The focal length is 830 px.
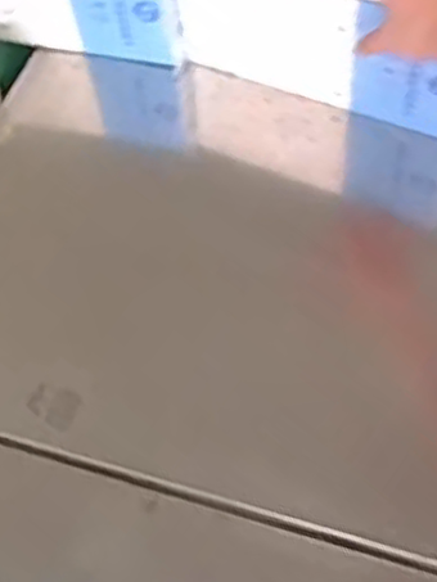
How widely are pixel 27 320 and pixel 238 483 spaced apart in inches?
9.14

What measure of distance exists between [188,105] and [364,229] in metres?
0.254

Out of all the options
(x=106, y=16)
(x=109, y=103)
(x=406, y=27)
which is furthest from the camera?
(x=109, y=103)

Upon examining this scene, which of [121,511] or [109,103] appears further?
[109,103]

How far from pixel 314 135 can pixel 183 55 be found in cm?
18.0

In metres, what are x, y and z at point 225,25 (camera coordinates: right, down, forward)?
(0.008, -0.282, 0.853)

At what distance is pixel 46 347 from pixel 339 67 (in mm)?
408

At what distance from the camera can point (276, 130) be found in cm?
96.5

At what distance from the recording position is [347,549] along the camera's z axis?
2.225ft

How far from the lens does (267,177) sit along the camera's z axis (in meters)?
0.998

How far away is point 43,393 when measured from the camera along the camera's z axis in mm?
741

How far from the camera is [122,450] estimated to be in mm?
723

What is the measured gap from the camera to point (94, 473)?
0.717 m

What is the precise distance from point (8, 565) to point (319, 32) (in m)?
0.557

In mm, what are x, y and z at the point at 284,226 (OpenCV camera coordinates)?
(73, -72, 922)

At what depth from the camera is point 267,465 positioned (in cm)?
71.1

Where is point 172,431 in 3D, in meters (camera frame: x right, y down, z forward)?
(-0.039, 0.115, 0.728)

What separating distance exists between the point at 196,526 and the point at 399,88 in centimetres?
45.5

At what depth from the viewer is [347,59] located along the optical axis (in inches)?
32.87

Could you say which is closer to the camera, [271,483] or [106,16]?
[271,483]

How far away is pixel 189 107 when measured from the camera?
38.42 inches

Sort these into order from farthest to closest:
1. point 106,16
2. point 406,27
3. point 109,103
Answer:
point 109,103 > point 106,16 > point 406,27
